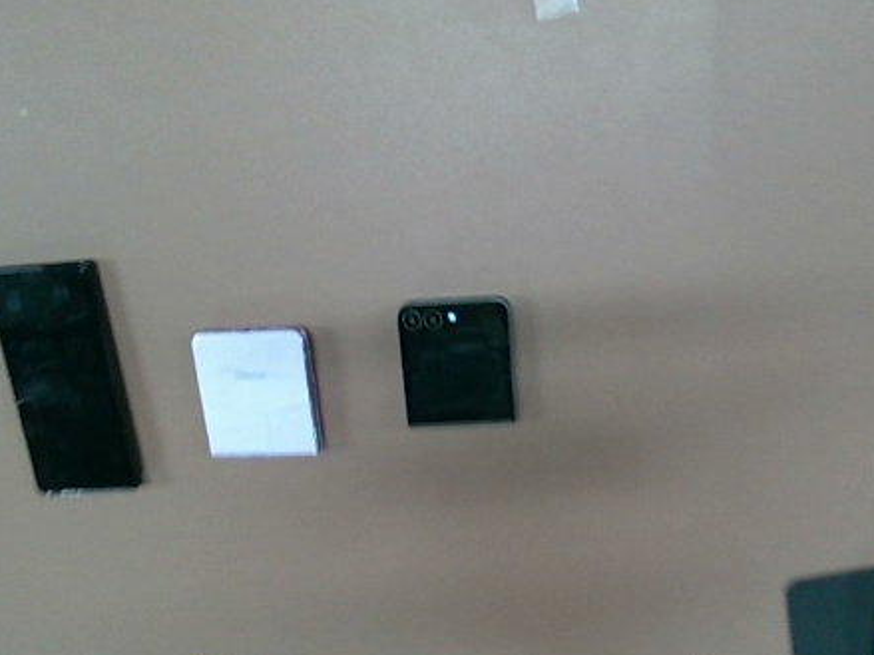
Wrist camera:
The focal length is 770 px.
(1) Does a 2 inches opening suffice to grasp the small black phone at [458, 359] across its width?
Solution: no
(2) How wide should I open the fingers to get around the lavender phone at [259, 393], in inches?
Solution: 3.1 inches
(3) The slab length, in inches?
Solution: 6.2 inches
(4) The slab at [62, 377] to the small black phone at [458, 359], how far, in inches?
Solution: 10.4 inches
